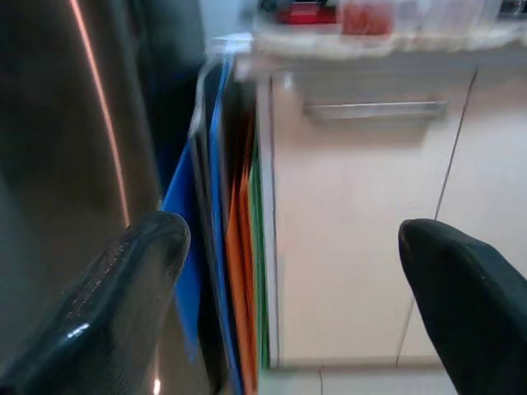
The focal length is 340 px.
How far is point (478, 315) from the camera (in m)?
0.067
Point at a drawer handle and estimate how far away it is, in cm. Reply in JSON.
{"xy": [405, 109], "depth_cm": 51.5}
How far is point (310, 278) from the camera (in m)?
0.706
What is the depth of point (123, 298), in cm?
6.3
